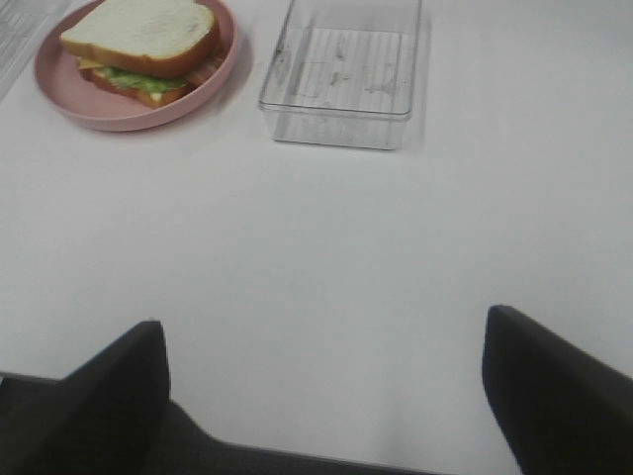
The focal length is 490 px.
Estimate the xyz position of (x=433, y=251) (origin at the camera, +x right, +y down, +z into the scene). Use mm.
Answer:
(93, 26, 390)

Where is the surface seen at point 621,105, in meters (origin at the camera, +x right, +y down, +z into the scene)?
(0.286, -0.107, 0.468)

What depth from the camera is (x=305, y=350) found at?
1.153 feet

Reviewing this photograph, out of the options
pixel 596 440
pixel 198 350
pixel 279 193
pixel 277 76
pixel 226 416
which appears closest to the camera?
pixel 596 440

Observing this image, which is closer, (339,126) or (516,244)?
(516,244)

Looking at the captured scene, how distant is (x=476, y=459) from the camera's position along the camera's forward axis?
31.0 cm

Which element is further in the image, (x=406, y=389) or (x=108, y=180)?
(x=108, y=180)

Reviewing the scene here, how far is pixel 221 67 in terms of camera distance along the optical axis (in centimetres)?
48.0

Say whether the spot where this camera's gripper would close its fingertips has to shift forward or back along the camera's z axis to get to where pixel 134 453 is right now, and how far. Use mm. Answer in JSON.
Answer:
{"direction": "back", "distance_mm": 21}

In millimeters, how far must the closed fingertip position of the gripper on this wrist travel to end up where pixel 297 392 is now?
232

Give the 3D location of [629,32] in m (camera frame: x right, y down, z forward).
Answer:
(0.329, -0.197, 0.524)

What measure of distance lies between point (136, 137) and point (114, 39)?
92 mm

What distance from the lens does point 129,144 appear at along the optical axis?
46.6 cm

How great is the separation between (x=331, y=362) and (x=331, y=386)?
16mm

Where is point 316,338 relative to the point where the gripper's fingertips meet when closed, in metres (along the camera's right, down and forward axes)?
(0.000, 0.055, 0.236)

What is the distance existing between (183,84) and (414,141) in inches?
8.92

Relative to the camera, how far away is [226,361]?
35.0 centimetres

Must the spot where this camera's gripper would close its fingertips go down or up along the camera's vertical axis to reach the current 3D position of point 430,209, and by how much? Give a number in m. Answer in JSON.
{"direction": "up", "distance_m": 0.040}

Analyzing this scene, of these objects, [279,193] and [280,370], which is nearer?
[280,370]

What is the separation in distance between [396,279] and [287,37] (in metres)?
0.29

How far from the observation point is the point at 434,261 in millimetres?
386

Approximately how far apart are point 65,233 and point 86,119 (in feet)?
0.35

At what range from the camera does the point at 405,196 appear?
1.382 feet

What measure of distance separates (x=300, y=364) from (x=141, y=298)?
133 mm

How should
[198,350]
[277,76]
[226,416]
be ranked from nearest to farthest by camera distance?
[226,416] → [198,350] → [277,76]

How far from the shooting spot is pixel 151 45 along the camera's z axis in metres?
0.46

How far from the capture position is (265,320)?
0.36 metres
